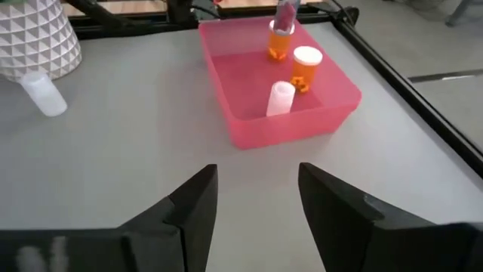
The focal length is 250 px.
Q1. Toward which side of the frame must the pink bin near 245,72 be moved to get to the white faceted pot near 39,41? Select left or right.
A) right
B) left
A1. B) left

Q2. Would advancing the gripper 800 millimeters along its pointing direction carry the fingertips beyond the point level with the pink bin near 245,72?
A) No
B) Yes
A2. B) Yes

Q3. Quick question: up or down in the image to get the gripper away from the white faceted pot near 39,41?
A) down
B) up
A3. A) down

